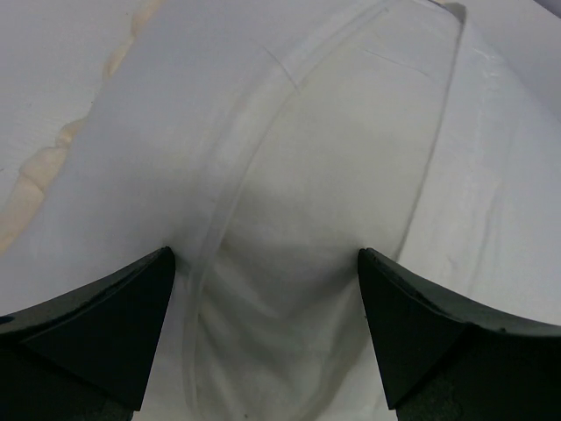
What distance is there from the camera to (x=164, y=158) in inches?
6.31

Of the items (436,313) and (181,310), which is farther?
(181,310)

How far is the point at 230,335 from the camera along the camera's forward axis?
0.514 ft

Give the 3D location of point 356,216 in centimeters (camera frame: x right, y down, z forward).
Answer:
(3.8, 0.1, 17.0)

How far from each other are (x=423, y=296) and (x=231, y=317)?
0.093 meters

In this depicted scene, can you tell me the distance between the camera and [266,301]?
0.158 m

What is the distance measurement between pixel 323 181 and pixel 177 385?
0.378ft

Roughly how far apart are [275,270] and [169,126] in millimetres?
84

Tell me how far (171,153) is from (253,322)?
87mm

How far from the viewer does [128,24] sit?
310 millimetres

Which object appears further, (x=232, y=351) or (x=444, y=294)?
(x=232, y=351)

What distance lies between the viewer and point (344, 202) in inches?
6.66

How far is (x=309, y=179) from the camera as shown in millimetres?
167

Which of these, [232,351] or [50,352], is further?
[232,351]

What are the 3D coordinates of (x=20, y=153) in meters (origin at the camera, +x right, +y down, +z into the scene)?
(-0.219, -0.052, 0.289)

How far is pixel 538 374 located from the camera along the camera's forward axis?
50 millimetres

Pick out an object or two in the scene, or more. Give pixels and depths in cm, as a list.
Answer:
- curved hem (233, 184): 15.9 cm

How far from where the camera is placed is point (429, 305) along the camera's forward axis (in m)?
0.084
